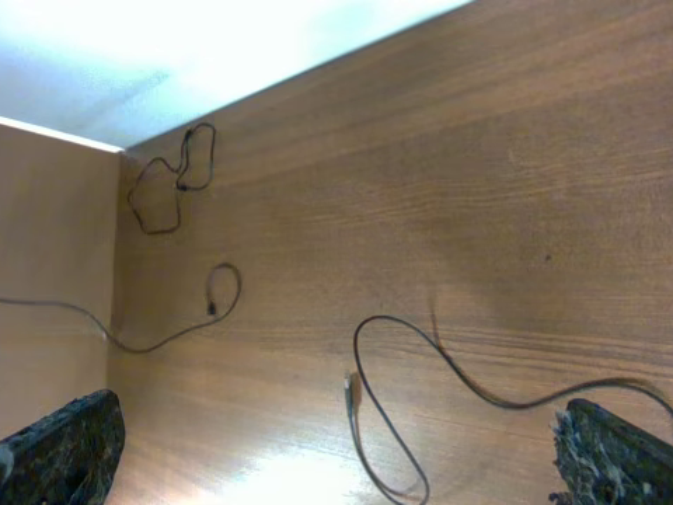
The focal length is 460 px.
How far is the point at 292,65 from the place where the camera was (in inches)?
26.98

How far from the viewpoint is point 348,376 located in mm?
598

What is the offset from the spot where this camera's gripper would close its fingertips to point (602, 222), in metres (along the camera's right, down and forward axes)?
(0.251, -0.063, 0.330)

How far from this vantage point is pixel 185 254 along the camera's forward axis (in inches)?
33.81

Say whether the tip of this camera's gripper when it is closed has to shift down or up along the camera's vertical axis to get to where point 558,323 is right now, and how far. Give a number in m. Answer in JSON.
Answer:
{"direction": "down", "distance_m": 0.035}

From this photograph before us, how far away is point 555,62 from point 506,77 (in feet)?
0.168

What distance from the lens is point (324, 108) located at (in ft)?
2.192

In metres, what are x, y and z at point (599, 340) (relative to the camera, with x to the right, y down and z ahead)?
(0.246, 0.082, 0.418)

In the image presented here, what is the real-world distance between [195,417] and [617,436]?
0.821m

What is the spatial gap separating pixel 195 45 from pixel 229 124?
188 millimetres

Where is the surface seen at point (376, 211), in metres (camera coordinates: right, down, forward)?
(0.052, -0.054, 0.592)

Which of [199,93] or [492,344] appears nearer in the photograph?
[492,344]

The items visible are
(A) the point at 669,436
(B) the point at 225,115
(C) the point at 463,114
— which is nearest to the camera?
(A) the point at 669,436

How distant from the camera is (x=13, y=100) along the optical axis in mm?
800

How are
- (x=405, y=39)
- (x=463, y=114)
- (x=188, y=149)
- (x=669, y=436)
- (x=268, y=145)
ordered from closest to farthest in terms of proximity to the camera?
(x=669, y=436), (x=463, y=114), (x=405, y=39), (x=268, y=145), (x=188, y=149)

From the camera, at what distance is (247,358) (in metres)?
0.724

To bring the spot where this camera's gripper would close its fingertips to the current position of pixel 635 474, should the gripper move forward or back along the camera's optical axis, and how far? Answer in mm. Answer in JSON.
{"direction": "back", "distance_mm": 25}

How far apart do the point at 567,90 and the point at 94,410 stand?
503 mm

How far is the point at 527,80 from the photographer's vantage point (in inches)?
18.99

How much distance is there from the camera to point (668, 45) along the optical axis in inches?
15.89

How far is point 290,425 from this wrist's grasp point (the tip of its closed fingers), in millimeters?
602

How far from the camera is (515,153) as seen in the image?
19.06 inches

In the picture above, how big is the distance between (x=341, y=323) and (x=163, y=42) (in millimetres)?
456

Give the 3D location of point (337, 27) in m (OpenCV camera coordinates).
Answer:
(0.001, -0.294, 0.592)

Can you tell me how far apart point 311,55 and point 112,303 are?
718 millimetres

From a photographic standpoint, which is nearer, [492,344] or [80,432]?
[80,432]

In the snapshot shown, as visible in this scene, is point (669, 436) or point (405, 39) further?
point (405, 39)
